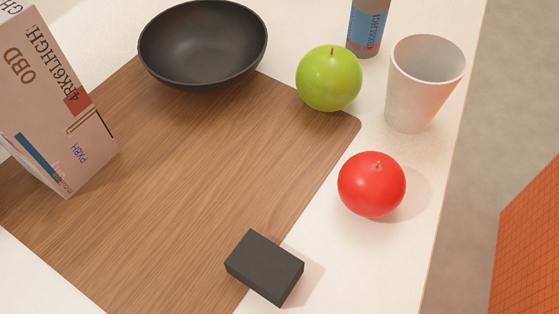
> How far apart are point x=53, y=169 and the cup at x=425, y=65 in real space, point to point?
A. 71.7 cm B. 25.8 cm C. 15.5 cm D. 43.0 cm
D
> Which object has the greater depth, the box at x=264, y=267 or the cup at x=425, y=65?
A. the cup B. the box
A
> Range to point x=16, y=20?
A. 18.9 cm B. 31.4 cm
B
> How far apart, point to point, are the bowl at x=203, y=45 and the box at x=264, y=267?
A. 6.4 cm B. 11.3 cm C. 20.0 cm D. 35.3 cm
D
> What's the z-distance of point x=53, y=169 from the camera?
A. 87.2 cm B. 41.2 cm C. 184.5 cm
B
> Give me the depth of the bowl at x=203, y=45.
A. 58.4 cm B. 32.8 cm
A
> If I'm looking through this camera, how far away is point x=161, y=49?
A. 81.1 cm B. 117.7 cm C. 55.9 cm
C
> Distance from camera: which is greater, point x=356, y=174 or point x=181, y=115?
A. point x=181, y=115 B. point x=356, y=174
A
